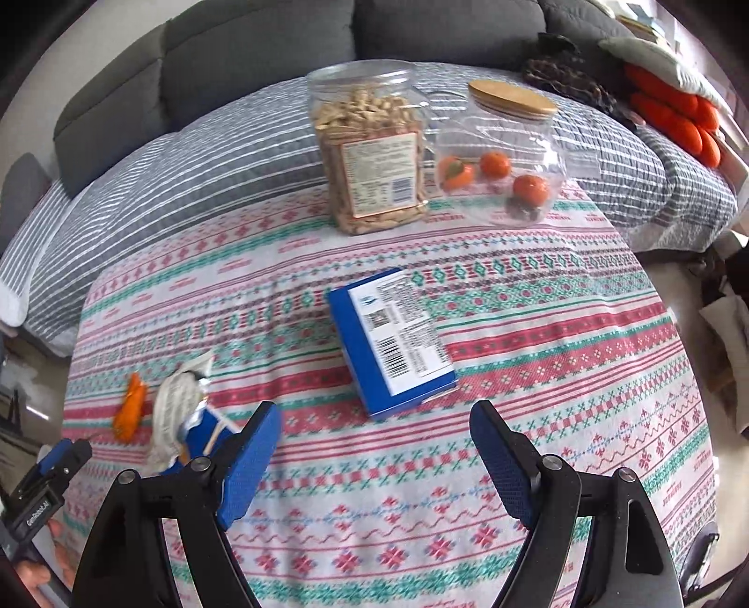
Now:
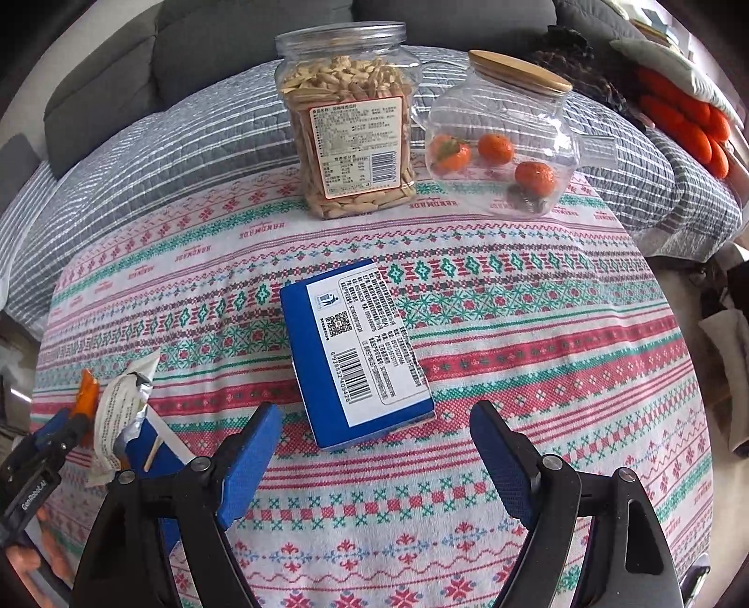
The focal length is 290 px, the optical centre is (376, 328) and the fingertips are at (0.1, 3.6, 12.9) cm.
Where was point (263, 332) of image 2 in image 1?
[311, 330]
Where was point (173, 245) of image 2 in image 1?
[213, 259]
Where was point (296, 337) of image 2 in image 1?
[345, 330]
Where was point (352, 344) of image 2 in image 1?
[390, 333]
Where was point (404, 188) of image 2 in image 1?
[419, 207]
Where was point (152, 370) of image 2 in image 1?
[207, 368]
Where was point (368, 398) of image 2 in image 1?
[406, 373]
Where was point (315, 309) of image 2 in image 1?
[359, 308]
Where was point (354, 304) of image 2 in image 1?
[389, 303]
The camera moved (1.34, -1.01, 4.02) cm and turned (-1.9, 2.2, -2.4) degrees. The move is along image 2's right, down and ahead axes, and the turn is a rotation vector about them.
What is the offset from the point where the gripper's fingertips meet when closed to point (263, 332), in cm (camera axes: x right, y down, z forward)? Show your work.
Same point in image 1: (311, 330)
Lens distortion: too large to triangulate
Estimated depth ≈ 17.0 cm
Right of the camera ≈ -7.0 cm
Down from the camera ≈ 0.2 cm
Offset = (right, down, depth) - fingertips = (-7.0, 0.2, 17.0) - (0.1, 3.6, 12.9) = (-7.1, -3.4, 4.1) cm
Is that point where the fingertips would close? no
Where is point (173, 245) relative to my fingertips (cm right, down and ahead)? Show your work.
Same point in image 1: (213, 259)
Lens distortion: too large to triangulate
Estimated depth ≈ 21.9 cm
Right of the camera ≈ -19.5 cm
Down from the camera ≈ -8.0 cm
Offset = (right, down, depth) - fingertips = (-19.5, -8.0, 21.9) - (0.1, 3.6, 12.9) = (-19.6, -11.6, 9.0) cm
Is that point where the fingertips would close? no
